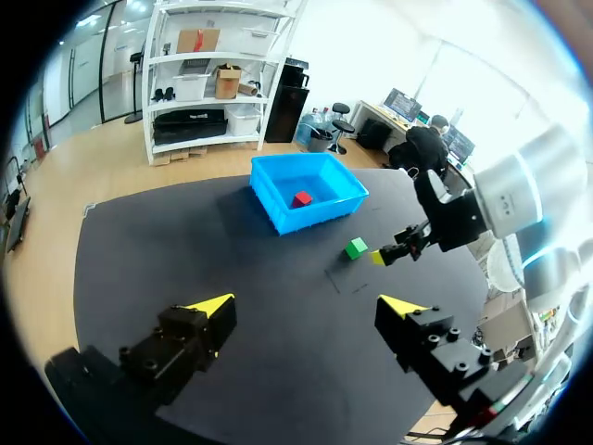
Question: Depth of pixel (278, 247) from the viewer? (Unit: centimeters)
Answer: 35.4 cm

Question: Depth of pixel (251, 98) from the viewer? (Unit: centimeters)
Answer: 135.5 cm

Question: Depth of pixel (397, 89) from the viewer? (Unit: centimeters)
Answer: 210.8 cm

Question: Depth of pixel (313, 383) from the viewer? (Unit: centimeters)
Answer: 21.7 cm

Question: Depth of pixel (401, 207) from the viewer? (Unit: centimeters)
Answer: 59.7 cm

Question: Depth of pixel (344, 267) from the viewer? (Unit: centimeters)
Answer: 36.8 cm

